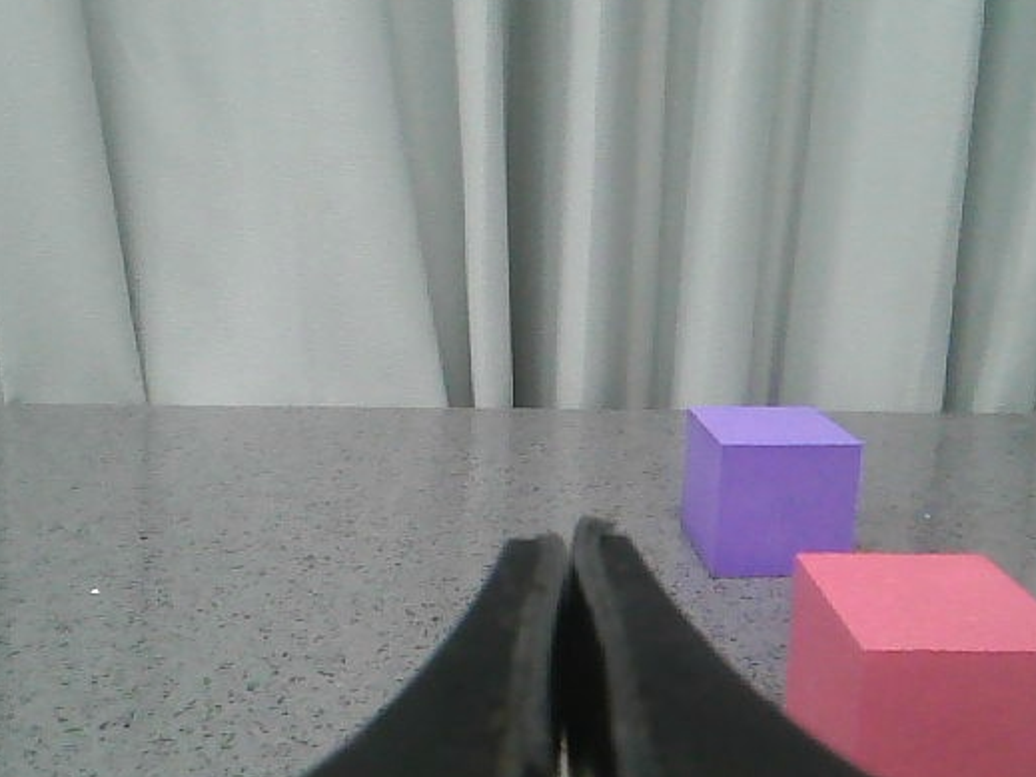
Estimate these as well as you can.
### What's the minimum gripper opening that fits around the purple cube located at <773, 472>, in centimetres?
From the image, the width of the purple cube located at <773, 472> is estimated at 8.0 centimetres.

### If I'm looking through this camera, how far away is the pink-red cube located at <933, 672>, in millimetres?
The estimated depth of the pink-red cube located at <933, 672> from the camera is 245 millimetres.

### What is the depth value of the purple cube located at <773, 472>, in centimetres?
Relative to the camera, the purple cube located at <773, 472> sits at a depth of 40.9 centimetres.

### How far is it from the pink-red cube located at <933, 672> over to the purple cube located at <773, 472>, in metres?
In the real scene, the pink-red cube located at <933, 672> and the purple cube located at <773, 472> are separated by 0.167 metres, point to point.

